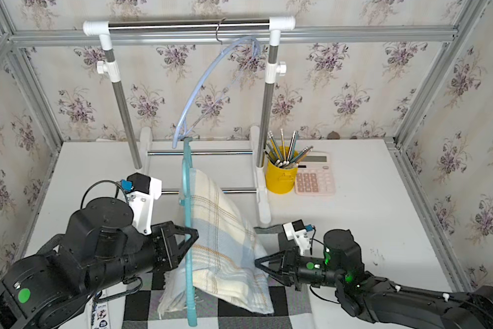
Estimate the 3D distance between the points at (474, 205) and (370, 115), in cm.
41.6
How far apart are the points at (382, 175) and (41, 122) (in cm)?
109.9
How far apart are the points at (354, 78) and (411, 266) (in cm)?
56.6
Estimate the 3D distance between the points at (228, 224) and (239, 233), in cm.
3.6
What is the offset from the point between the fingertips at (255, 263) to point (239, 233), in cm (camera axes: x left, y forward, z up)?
3.9, -4.1, 7.5
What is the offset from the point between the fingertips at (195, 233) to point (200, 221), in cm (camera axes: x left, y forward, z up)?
-0.4, 9.4, 0.7
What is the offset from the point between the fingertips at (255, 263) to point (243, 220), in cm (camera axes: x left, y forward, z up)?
2.7, 0.0, 9.7
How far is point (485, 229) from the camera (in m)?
0.921
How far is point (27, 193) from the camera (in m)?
1.081
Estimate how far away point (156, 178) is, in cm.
55.5
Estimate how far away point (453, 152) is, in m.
1.042
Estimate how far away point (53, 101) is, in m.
1.150
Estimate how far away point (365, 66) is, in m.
1.081
